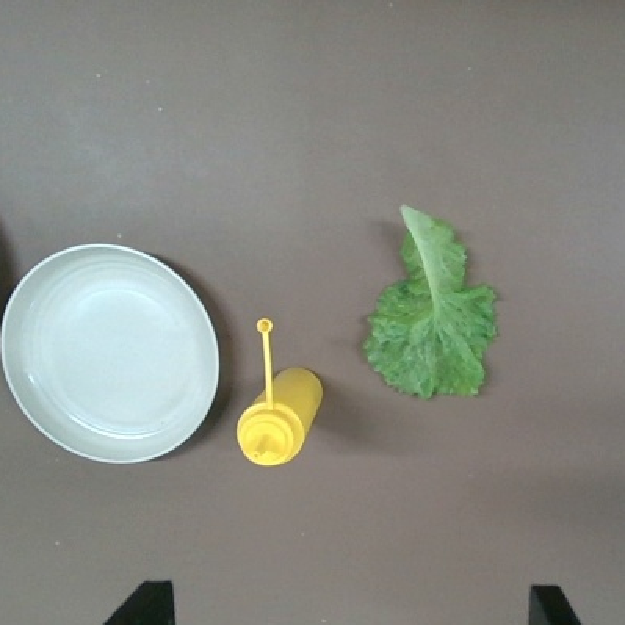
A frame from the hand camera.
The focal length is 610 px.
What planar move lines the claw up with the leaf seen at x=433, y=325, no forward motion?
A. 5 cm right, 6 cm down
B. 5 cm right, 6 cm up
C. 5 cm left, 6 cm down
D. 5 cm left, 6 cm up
B
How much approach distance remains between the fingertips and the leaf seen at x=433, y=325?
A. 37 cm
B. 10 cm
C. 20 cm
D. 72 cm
A
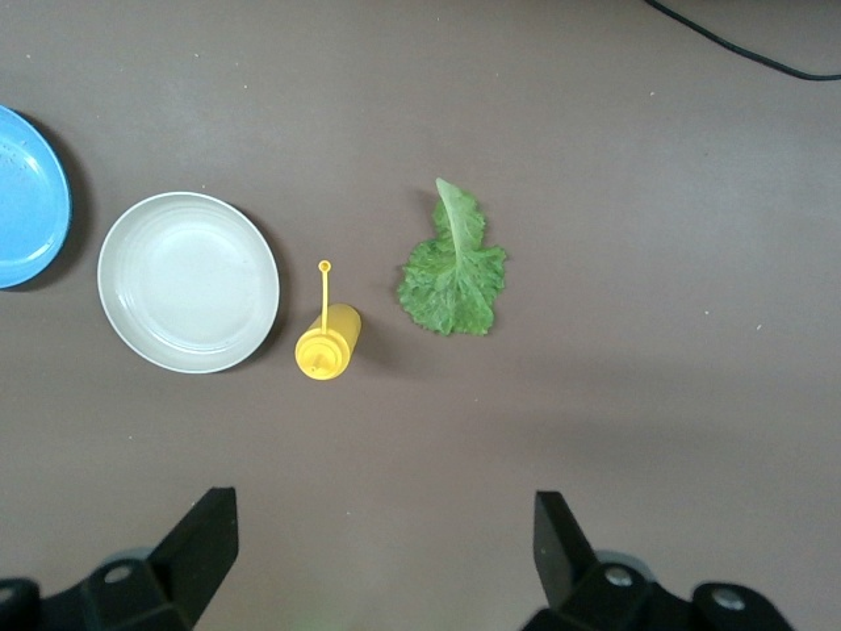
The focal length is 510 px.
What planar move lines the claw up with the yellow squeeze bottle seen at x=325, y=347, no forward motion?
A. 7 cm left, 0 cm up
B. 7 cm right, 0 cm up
A
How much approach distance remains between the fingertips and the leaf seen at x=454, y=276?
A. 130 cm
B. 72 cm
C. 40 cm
C
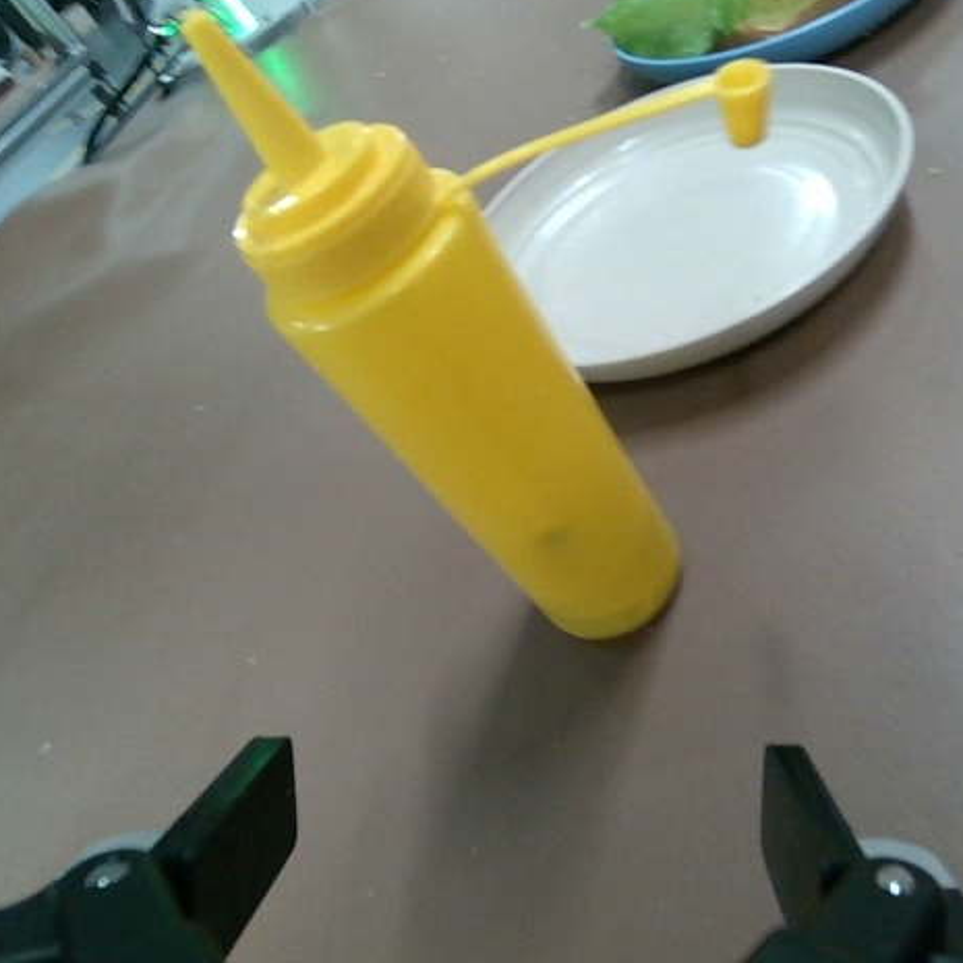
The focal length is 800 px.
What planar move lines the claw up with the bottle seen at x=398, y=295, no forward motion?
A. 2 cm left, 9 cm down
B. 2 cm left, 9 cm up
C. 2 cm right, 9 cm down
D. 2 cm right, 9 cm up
B
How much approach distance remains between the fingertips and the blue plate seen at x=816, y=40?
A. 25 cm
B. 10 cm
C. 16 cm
A
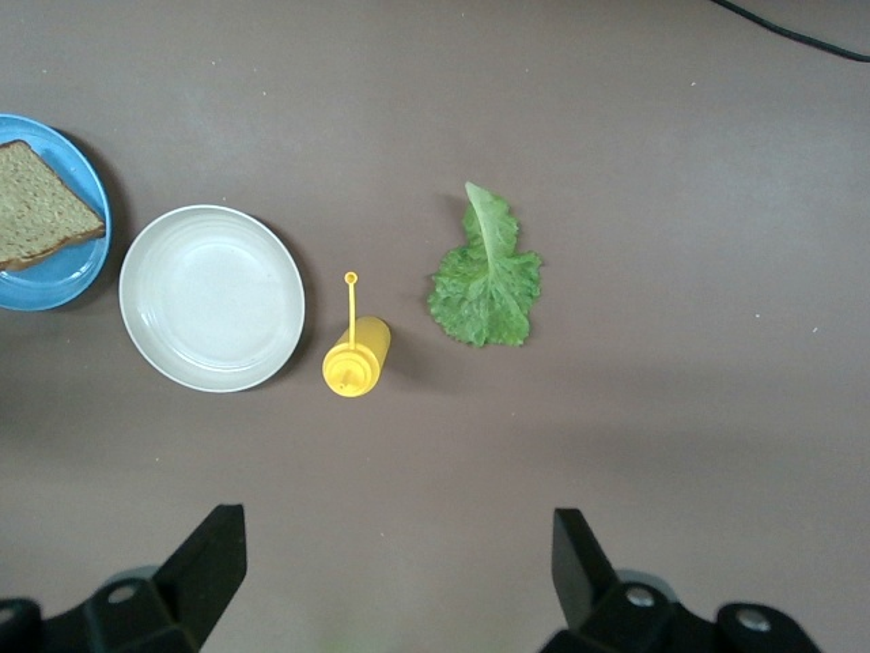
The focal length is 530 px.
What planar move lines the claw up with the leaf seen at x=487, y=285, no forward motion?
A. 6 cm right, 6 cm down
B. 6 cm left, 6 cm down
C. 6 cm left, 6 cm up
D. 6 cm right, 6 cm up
D
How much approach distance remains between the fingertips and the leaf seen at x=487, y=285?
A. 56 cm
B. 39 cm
B
